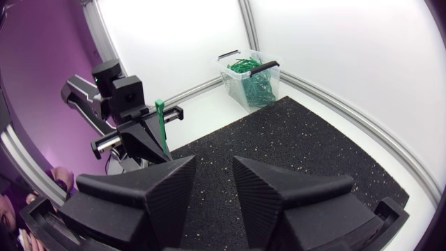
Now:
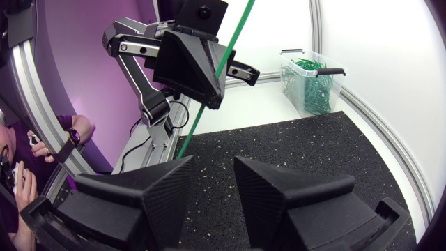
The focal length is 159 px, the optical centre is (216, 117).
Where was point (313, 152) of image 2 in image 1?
[265, 141]
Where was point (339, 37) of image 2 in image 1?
[271, 28]
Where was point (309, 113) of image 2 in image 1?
[255, 108]
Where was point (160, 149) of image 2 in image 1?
hidden
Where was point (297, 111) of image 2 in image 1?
[244, 108]
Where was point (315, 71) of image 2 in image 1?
[248, 72]
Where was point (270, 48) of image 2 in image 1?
[208, 56]
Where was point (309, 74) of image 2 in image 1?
[244, 76]
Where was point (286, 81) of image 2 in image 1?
[228, 83]
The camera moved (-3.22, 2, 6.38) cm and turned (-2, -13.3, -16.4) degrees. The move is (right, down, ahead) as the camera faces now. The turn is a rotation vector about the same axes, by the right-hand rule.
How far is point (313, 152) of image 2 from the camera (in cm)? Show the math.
Same point in image 1: (265, 141)
Lens distortion: too large to triangulate
Depth by eye ~ 34.4 cm
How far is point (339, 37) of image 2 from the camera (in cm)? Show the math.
Same point in image 1: (271, 28)
Lens distortion: too large to triangulate
Depth by eye ~ 47.7 cm
